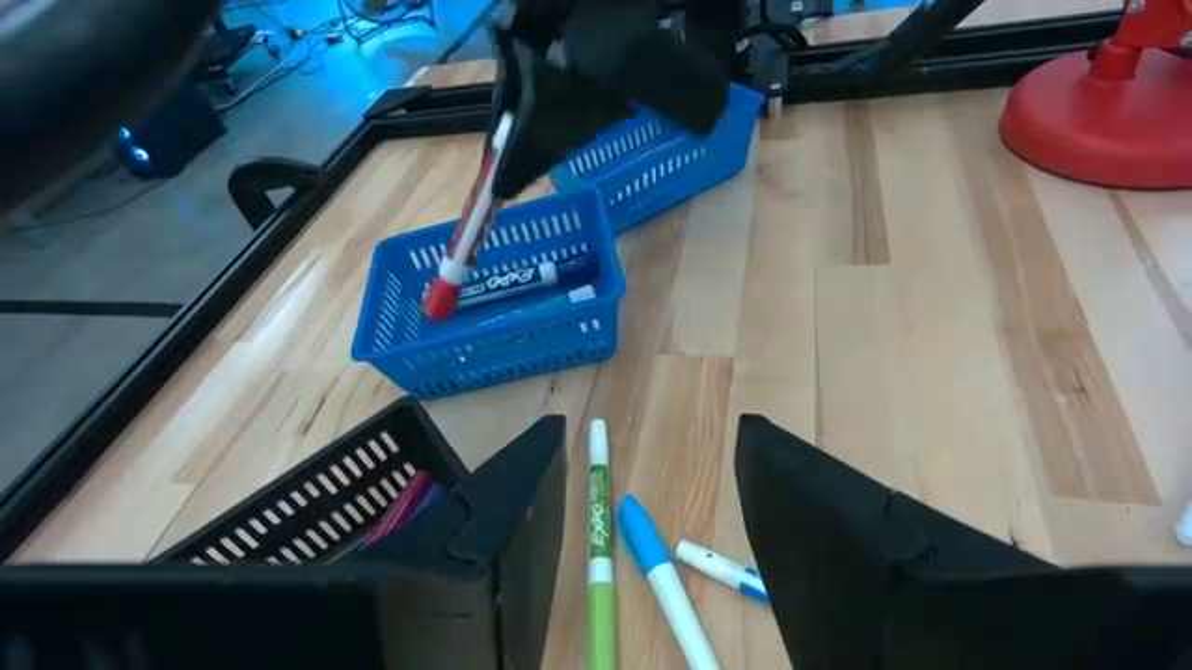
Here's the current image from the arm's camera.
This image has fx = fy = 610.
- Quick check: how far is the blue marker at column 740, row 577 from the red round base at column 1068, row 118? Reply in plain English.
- The actual distance between the blue marker at column 740, row 577 and the red round base at column 1068, row 118 is close to 0.375 metres.
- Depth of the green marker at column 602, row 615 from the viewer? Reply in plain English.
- From the lens, the green marker at column 602, row 615 is about 0.249 metres away.
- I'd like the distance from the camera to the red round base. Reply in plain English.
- The camera sees the red round base at a depth of 0.390 metres.
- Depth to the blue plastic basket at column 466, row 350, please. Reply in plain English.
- Relative to the camera, the blue plastic basket at column 466, row 350 sits at a depth of 0.332 metres.
